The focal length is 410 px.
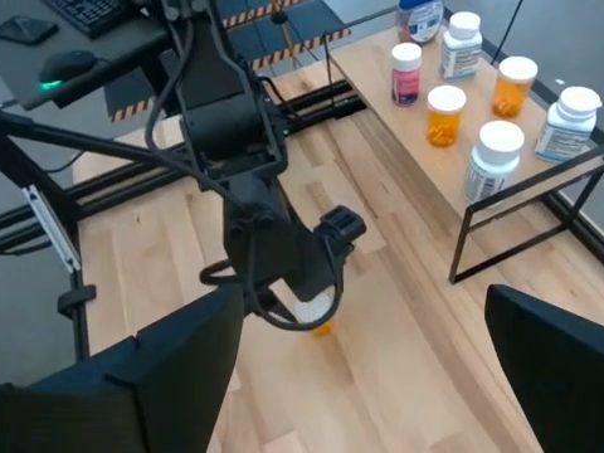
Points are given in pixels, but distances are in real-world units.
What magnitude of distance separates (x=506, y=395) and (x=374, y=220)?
12.17 inches

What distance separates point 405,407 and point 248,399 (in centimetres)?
20.2

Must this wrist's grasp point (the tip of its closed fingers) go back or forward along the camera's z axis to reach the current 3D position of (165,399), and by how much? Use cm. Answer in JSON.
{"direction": "back", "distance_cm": 3.9}

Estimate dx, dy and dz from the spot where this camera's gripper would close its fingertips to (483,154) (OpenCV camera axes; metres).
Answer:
(0.169, -0.094, 0.302)

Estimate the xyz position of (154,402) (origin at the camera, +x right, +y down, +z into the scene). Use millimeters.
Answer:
(-23, 27, 65)

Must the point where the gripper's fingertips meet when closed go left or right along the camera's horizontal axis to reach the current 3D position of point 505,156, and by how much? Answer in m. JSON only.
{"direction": "right", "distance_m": 0.186}

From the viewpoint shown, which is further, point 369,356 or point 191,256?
point 191,256

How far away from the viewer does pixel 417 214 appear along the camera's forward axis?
2.136 ft

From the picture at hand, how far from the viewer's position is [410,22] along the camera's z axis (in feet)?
2.022

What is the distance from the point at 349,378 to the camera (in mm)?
532

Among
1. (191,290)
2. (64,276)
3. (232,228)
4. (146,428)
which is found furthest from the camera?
(64,276)

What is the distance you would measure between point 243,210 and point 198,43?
0.539 feet

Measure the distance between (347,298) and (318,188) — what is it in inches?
8.43

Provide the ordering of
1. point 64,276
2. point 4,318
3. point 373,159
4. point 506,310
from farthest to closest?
point 4,318, point 64,276, point 373,159, point 506,310

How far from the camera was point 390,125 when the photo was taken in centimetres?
56.8

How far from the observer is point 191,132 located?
36.5cm

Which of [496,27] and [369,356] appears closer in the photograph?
[369,356]

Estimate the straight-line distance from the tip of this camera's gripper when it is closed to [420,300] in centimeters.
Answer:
49.6

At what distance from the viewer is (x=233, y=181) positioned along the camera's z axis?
0.356 meters

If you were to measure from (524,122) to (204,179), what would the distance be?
0.427m

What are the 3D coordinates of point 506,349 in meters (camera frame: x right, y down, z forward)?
(0.048, 0.029, 0.093)

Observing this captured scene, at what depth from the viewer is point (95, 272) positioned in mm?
702

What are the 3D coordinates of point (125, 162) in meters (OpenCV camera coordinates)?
(-0.342, -0.124, 0.823)

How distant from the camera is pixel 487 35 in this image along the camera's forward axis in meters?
2.207

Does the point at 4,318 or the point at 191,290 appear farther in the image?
the point at 4,318

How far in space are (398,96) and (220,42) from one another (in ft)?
0.949

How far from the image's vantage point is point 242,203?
1.079ft
